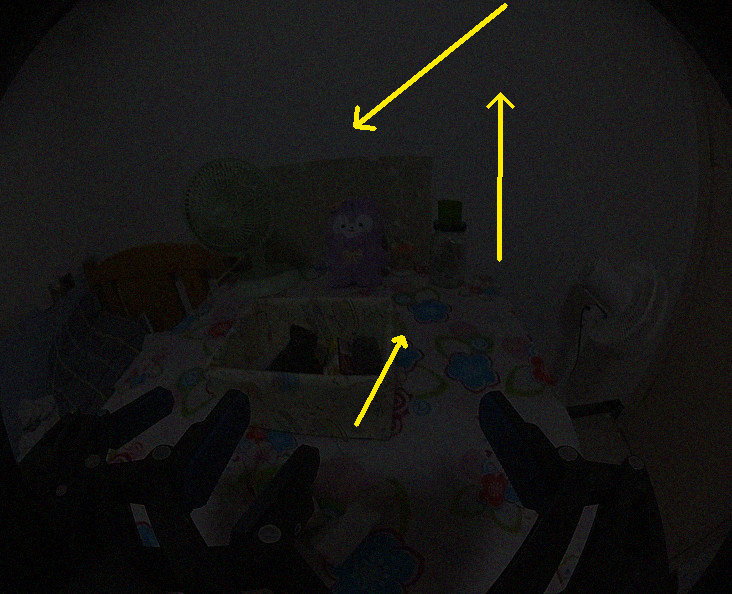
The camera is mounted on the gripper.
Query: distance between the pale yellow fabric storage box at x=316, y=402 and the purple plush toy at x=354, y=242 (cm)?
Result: 41.6 centimeters
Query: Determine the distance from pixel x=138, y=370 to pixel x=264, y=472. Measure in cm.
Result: 35.0 centimeters
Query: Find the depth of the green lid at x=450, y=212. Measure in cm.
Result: 52.2 centimeters
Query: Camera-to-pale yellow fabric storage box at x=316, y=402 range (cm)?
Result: 25.8 centimeters
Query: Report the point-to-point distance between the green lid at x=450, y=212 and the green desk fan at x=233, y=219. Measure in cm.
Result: 43.1 centimeters
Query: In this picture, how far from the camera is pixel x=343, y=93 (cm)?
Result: 52.2 centimeters
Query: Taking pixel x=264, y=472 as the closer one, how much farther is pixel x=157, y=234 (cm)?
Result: 50.1 centimeters
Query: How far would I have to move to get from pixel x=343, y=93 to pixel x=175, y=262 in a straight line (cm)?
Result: 72.0 centimeters
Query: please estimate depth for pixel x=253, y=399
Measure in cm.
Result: 26.5 centimeters
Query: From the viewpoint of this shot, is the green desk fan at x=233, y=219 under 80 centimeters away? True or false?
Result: true
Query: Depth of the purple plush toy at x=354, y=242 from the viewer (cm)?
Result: 59.8 centimeters
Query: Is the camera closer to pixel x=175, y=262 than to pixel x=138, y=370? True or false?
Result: false
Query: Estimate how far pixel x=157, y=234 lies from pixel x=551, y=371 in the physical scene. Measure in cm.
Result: 148.2 centimeters
